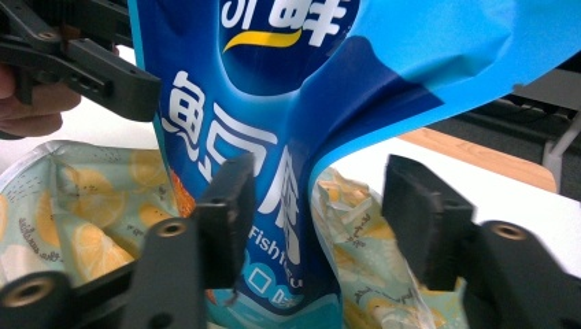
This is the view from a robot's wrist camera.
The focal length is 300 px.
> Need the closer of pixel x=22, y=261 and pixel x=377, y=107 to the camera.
pixel x=377, y=107
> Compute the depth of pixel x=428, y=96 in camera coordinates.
8.1 cm
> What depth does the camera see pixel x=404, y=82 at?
8.3 cm
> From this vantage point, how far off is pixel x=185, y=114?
15.3 cm
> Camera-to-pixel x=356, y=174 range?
33.7 cm
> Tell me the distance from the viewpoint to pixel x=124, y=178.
21.3 cm
